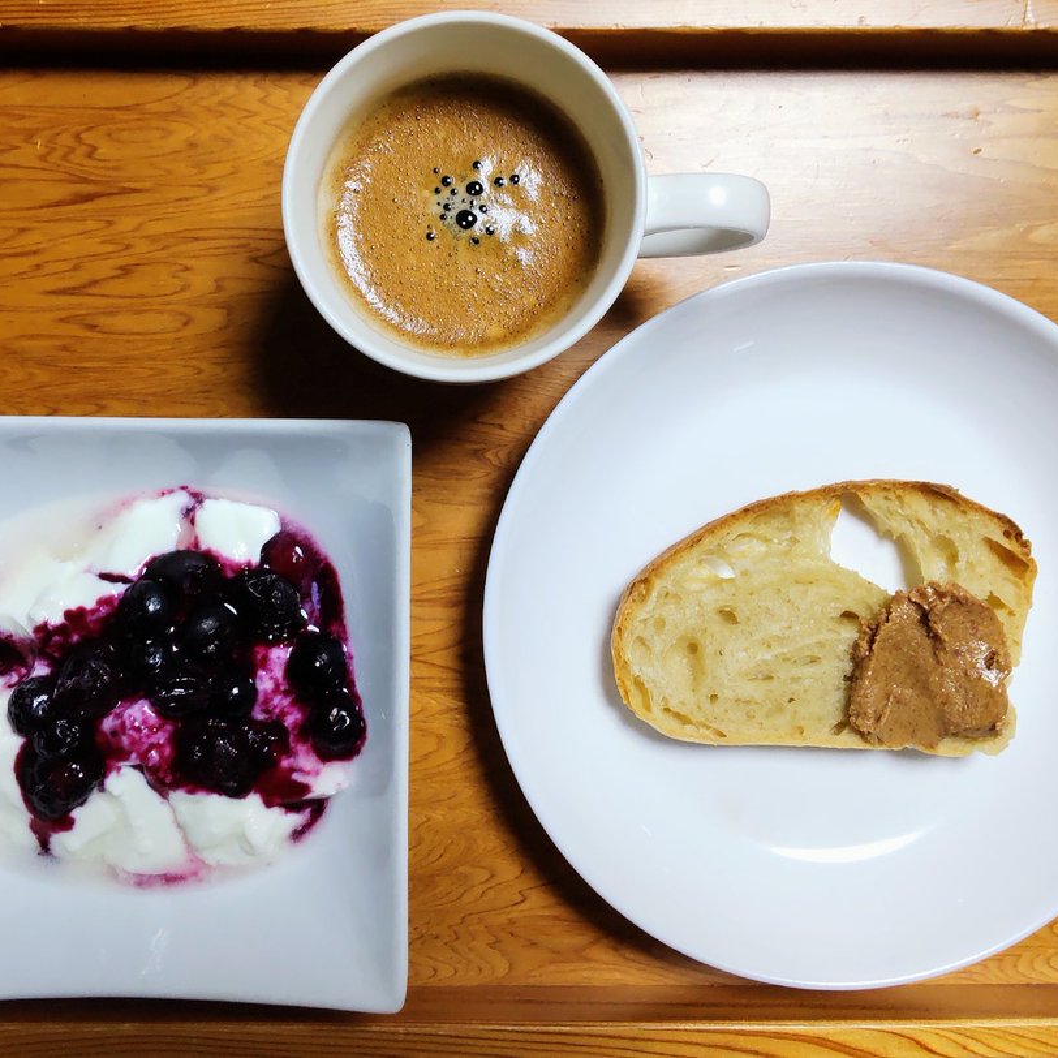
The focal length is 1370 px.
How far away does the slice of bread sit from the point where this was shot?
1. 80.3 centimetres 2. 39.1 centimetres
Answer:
2
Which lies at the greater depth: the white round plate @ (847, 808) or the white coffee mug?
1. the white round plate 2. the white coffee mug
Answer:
1
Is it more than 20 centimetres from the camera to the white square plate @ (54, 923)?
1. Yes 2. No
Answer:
1
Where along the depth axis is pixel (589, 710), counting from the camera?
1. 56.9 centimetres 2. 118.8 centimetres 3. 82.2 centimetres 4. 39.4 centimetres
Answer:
4
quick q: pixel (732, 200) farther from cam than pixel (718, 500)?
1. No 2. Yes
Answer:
1
